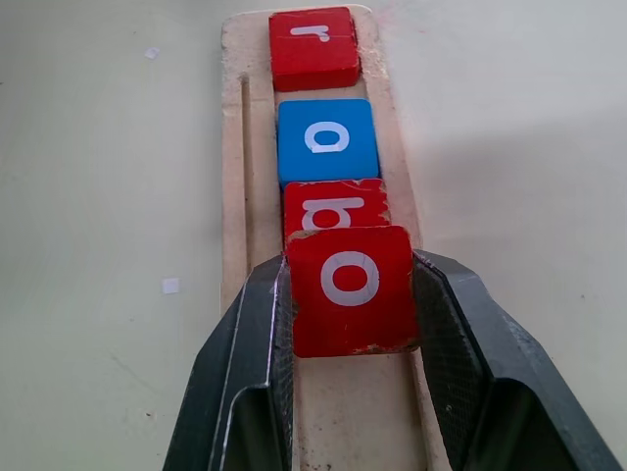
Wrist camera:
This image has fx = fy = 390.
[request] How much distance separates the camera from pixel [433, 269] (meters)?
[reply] Approximately 0.084 m.
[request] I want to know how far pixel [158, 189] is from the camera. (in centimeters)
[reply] Approximately 13.3 cm.
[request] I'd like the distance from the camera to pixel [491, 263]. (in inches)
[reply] The depth is 4.9 in.
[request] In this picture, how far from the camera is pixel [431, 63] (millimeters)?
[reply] Approximately 153 mm.
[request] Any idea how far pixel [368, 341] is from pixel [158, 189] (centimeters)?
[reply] That's roughly 8.7 cm.
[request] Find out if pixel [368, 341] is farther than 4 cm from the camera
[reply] Yes
